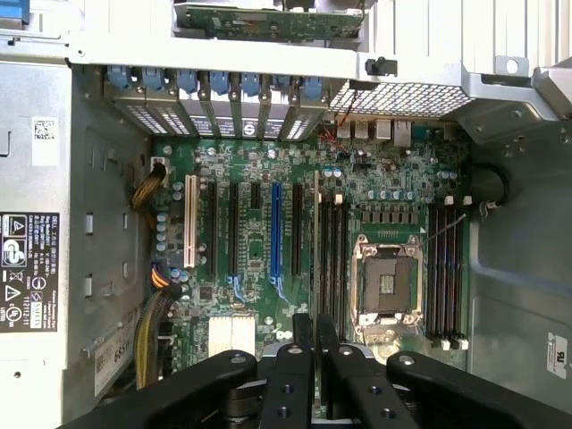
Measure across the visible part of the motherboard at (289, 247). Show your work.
Real span ~ 31.9 cm
Opposite edges: (154, 249), (467, 246)
Apparent span = sqrt((467 - 154)**2 + (249 - 246)**2) = 313 px
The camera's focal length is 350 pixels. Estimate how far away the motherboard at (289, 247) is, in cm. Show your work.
Distance from the camera = focal length * real span / apparent span = 350 * 31.9 / 313 = 35.7 cm
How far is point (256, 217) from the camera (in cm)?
34.6
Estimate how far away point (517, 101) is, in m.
0.233
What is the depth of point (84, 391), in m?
0.213
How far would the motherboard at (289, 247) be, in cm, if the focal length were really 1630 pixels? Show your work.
Distance from the camera = focal length * real span / apparent span = 1630 * 31.9 / 313 = 166.1 cm
